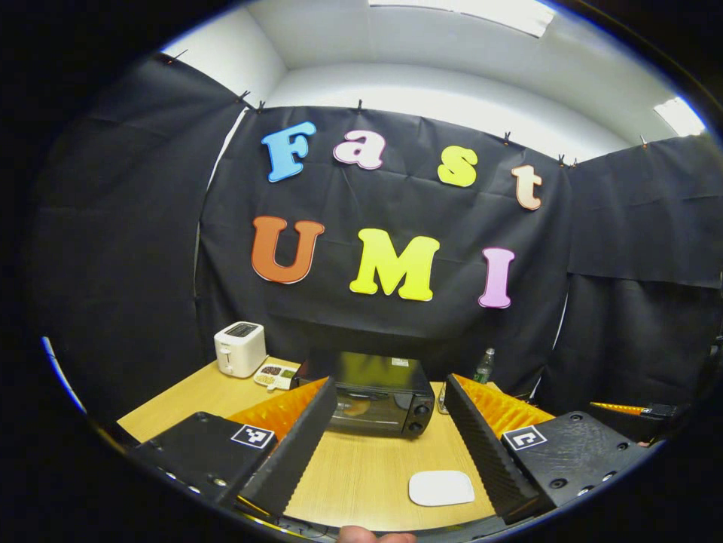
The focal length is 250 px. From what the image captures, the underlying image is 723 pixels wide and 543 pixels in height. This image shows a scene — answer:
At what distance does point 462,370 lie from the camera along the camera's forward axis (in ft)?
3.01

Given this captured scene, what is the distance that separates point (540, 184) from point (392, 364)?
44.00 inches

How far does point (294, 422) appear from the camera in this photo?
84 millimetres

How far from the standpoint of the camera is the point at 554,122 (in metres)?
0.77

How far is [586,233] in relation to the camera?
2.366 feet

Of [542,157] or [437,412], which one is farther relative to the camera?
[542,157]

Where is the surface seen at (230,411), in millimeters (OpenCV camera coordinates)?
(-378, 418, 477)

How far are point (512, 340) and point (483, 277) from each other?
356 mm

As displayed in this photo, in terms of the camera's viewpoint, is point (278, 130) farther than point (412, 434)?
Yes

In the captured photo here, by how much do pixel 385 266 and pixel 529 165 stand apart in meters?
0.92

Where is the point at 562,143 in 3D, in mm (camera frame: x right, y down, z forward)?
(1129, -890, 834)

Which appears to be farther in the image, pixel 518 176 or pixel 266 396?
pixel 518 176

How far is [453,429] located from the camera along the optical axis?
505mm

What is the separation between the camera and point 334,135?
3.081 ft

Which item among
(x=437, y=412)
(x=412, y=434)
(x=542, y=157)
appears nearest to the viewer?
(x=412, y=434)

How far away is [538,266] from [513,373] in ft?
1.91

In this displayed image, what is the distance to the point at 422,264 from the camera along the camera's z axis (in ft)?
3.10

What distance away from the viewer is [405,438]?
476mm

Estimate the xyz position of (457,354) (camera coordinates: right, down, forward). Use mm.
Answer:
(405, 410, 920)

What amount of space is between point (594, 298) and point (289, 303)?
4.286 feet

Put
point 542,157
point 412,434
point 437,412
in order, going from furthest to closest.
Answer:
point 542,157 > point 437,412 > point 412,434

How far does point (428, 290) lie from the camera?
940 mm

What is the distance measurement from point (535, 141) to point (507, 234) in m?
0.74
